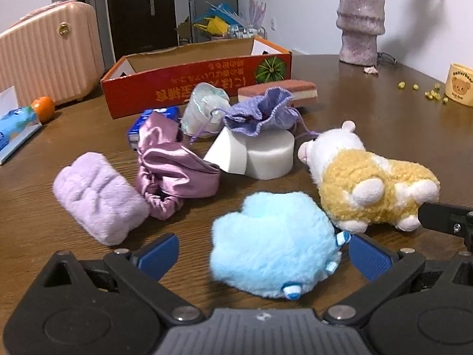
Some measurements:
Suppose the robot wants the yellow-and-white plush animal at 365,187 dead centre in its view. Should it rotate the camera left or right?
right
On the horizontal interval spanning the centers of the yellow-and-white plush animal at 365,187 and the fluffy light-blue plush at 275,247, which end, left or right, is the fluffy light-blue plush at 275,247 at?
left
Suppose a fan blew on the orange cardboard box at 158,79 from the side that faces the centre of the picture. Which way would it get pushed, right or left?
left
Placing a thin print of this photo face up on a lightbox and looking down, which side would the orange cardboard box at 158,79 appear on: right or left?
left
